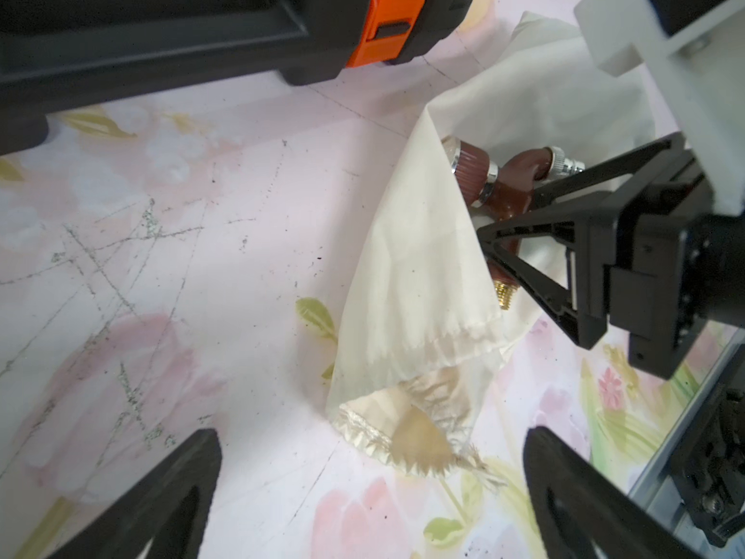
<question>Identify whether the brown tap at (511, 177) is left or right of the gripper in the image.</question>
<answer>right</answer>
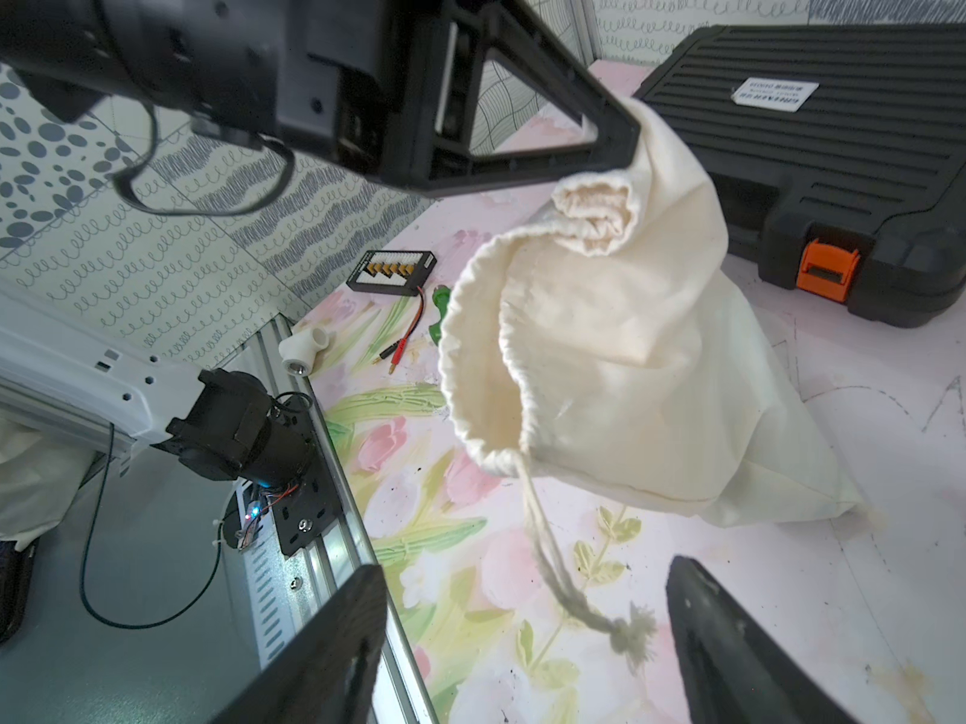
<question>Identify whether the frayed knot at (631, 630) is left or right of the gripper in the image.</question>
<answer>right</answer>
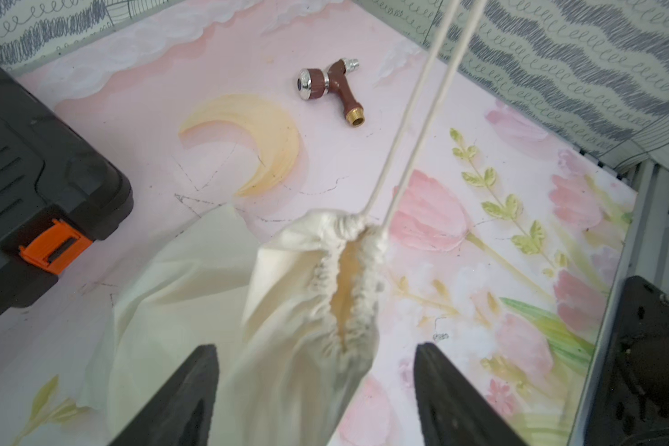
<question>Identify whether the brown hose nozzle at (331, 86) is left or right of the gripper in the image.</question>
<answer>right</answer>
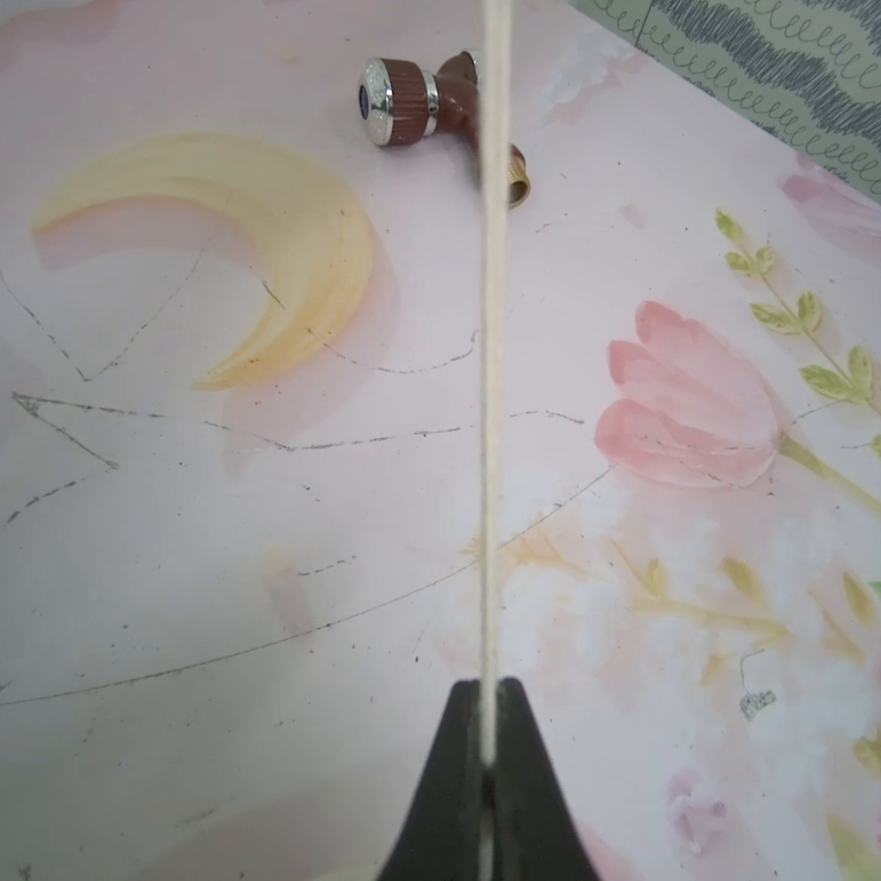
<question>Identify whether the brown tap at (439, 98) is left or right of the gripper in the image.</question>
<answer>left</answer>
